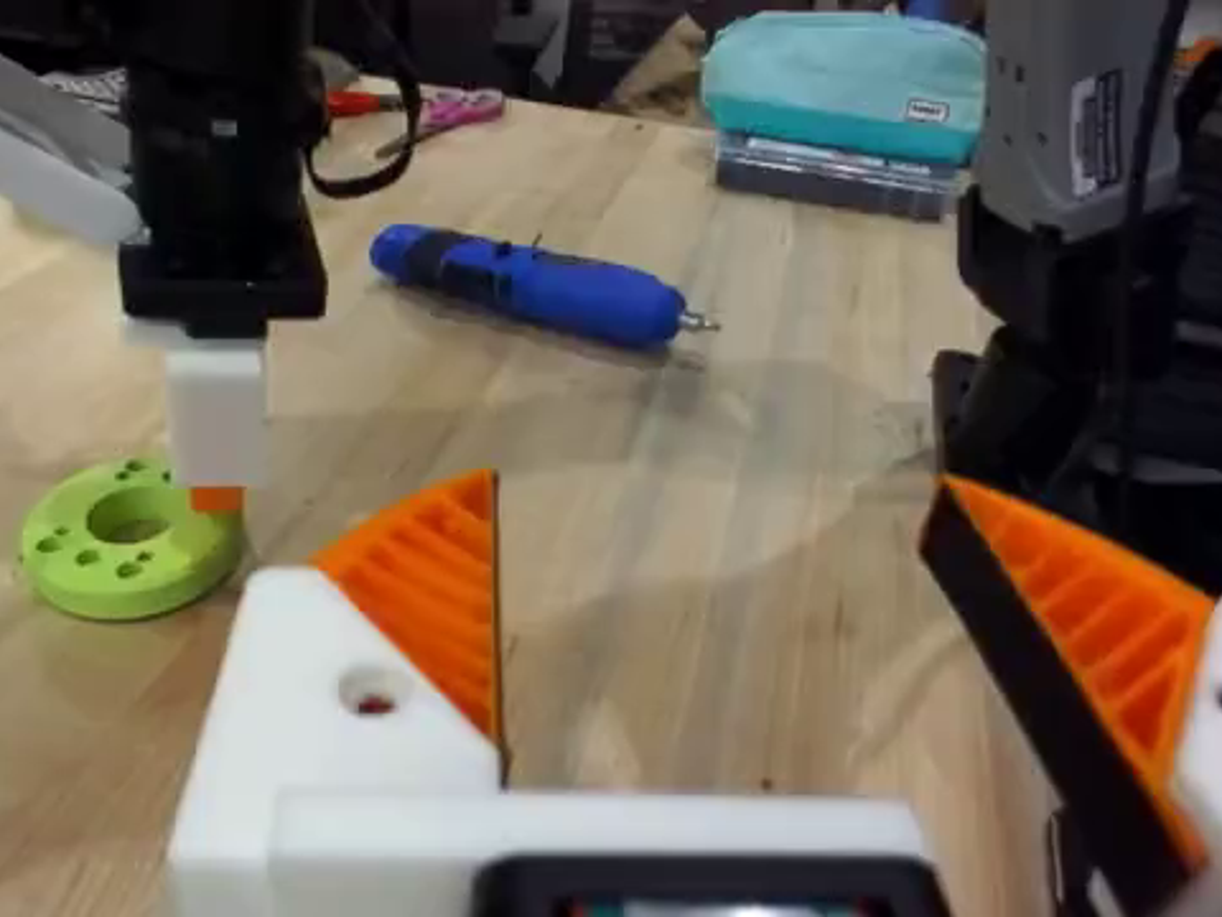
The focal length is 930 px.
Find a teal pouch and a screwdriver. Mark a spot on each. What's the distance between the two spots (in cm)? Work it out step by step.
Teal pouch: at (854, 80), depth ≈ 73.8 cm
Screwdriver: at (584, 296), depth ≈ 54.9 cm
Offset across the image ≈ 31.2 cm
Depth offset = 73.8 − 54.9 = 18.9 cm
Straight-line distance = √(offset across the image² + depth offset²) = √(31.2² + 18.9²) = 36.5 cm
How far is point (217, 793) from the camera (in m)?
0.11
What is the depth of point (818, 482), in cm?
47.2
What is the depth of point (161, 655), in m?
0.36
